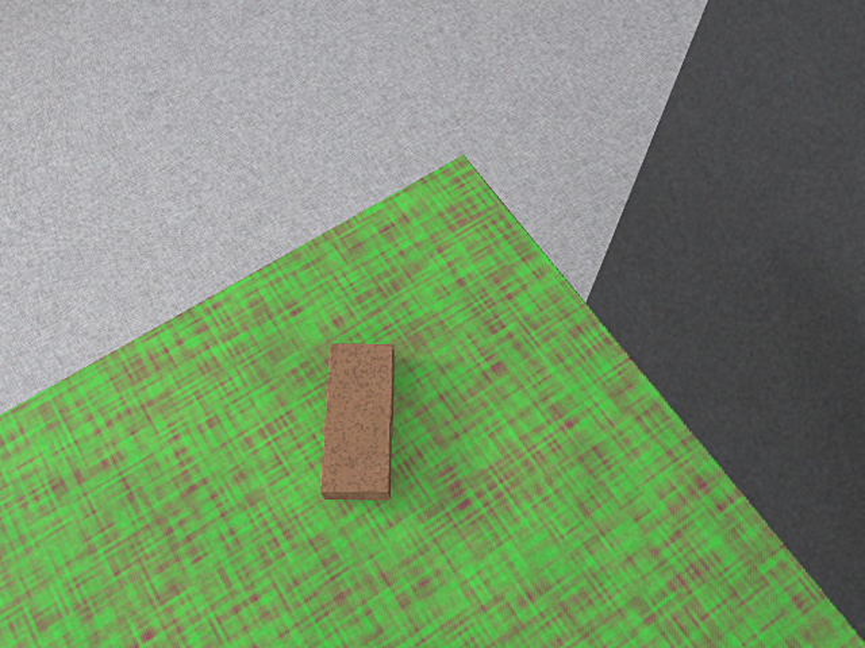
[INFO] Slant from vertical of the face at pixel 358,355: 90 deg
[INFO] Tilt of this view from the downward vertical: 24 deg
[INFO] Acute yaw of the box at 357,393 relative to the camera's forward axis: 1 deg
